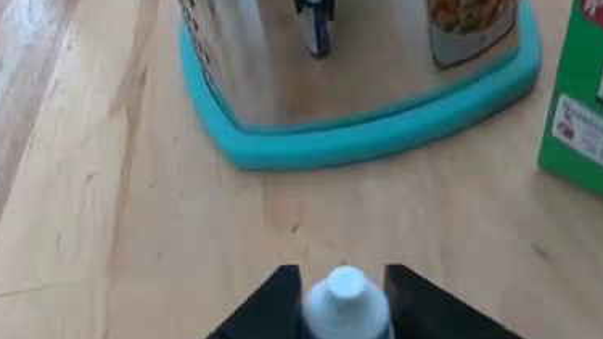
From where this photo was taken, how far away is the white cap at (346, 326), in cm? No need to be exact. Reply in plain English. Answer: 8cm from the camera.
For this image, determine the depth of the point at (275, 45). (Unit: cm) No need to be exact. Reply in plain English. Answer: About 15cm from the camera.
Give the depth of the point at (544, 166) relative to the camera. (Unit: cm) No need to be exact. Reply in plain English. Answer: Roughly 14cm.
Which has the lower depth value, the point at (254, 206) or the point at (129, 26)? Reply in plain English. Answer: It looks like the point at (254, 206) is nearer.
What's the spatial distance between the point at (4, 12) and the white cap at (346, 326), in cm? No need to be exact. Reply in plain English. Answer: Close to 29cm.
